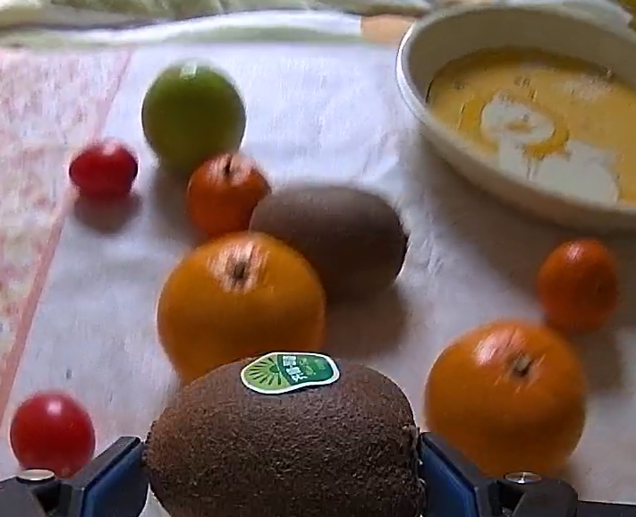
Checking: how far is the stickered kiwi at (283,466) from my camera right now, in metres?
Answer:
0.120 metres
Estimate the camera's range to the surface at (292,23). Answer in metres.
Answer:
0.760 metres
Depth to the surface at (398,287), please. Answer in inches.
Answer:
11.3 inches
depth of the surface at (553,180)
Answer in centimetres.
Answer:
33.1 centimetres
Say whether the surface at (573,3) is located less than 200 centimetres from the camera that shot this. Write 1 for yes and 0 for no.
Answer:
1
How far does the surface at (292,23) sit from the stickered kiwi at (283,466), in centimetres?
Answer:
71.5 centimetres
